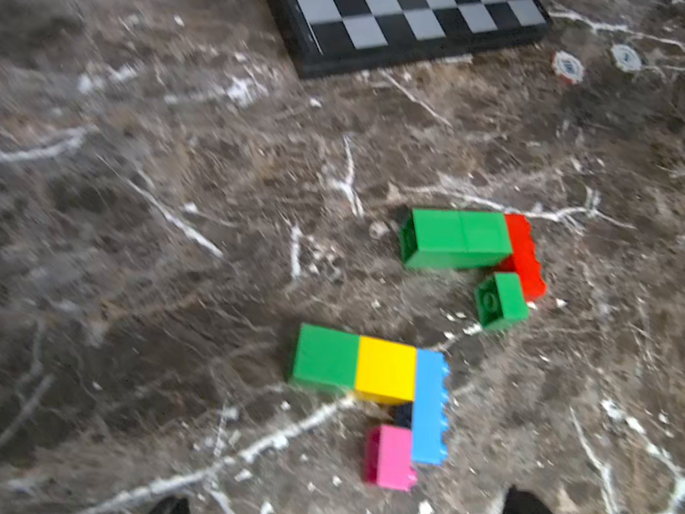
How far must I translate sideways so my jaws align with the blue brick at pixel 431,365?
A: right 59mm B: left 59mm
A
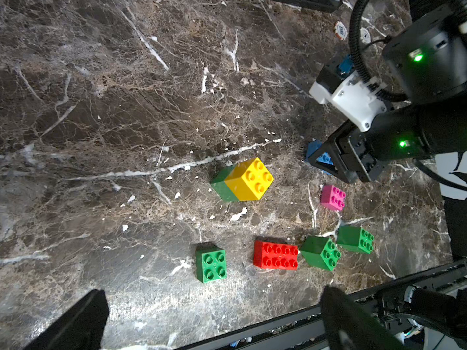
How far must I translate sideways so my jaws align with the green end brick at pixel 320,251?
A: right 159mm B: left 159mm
A
